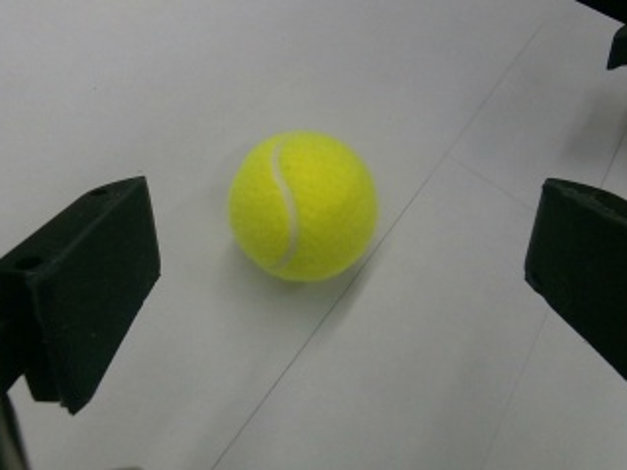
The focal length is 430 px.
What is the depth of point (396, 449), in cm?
18.1
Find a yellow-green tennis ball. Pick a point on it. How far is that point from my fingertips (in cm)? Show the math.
Where the fingertips would meet: pixel (334, 216), depth ≈ 10.8 cm
Yellow-green tennis ball: pixel (302, 192), depth ≈ 16.2 cm
Forward = object depth − fingertip depth = 16.2 − 10.8 = 5.4 cm
Right of the fingertips ≈ -1.0 cm
Down from the fingertips ≈ -1.2 cm
Straight-line distance = √(forward² + right² + down²) = √(5.4² + (-1.0)² + (-1.2)²) = 5.6 cm
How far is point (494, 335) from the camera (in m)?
0.214
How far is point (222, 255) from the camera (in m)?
0.211
